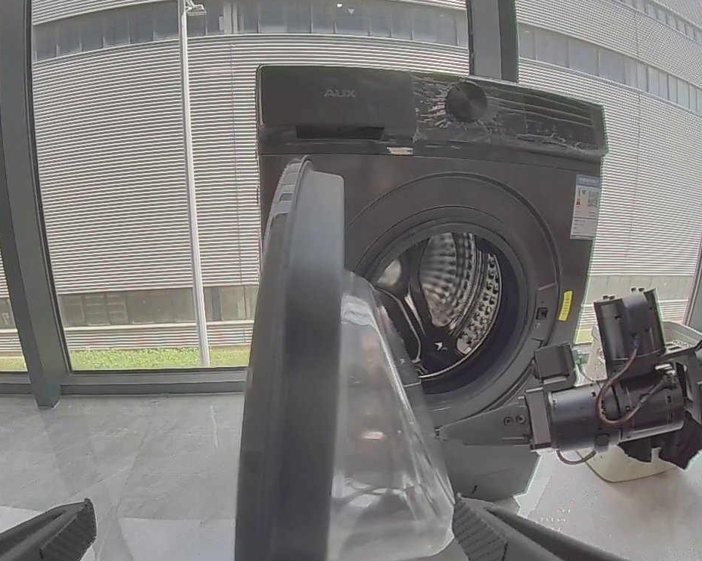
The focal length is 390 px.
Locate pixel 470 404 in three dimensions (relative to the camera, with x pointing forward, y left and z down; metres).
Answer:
(0.703, -0.227, 0.226)

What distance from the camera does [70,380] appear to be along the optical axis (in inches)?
42.68

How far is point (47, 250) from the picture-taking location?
101.2cm

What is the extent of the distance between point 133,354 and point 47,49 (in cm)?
106.9

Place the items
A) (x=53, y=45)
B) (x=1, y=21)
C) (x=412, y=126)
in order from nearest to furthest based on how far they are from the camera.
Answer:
(x=412, y=126) < (x=1, y=21) < (x=53, y=45)

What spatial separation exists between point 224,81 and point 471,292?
0.89 metres

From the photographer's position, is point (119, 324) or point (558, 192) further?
point (119, 324)

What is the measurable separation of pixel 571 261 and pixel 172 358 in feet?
3.88

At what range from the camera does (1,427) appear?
0.85 m

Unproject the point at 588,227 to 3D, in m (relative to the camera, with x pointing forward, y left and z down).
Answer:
(0.662, -0.429, -0.098)

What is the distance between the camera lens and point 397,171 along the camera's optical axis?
0.55m

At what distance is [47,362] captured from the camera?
39.18 inches

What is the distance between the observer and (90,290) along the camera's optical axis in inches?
43.22

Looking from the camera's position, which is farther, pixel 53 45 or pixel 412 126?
pixel 53 45

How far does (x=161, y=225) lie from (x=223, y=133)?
345mm

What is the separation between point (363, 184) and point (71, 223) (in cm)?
101.7

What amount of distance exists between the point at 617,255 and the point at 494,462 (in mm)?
1262

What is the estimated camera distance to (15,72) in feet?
2.61

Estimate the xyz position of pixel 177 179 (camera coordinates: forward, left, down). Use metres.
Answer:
(1.086, 0.514, -0.317)

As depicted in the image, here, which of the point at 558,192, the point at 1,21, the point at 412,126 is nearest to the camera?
the point at 412,126

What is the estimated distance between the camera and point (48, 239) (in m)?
1.01

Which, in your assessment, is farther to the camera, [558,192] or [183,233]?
[183,233]

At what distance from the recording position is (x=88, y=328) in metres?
1.12
